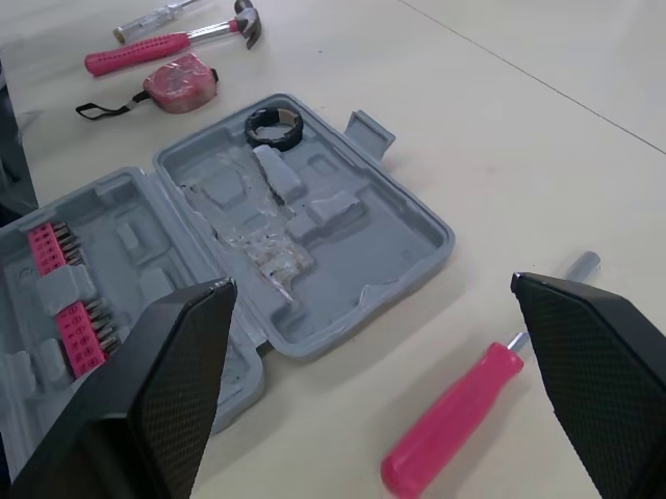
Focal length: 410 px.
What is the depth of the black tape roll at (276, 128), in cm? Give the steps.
Actual span ≈ 4.5 cm
Edges: (245, 125), (302, 132)
Apparent span = √((302 − 245)² + (132 − 125)²) = 57 px
Depth = focal length × actual span / apparent span = 410 × 4.5 / 57 = 32.4 cm
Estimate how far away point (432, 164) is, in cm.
29.5
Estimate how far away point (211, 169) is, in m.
0.304
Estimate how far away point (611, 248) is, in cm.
24.2
